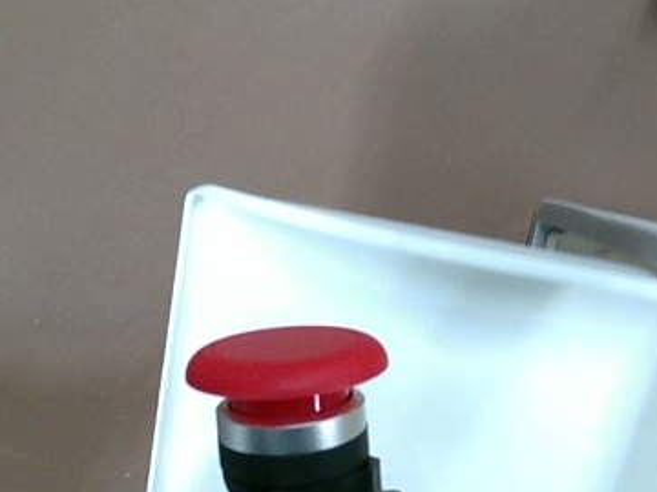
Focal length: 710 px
The image puts the red button at (x=289, y=369) at a depth of 13.2 centimetres.
For the spot at pixel (x=106, y=443) versus the spot at pixel (x=482, y=447), the deeper object is the spot at pixel (x=106, y=443).
The distance from the camera to the spot at pixel (x=92, y=214) is 40.5 centimetres.
The direct distance between the spot at pixel (x=170, y=155) and the red button at (x=289, y=369) works out to 28.7 centimetres.
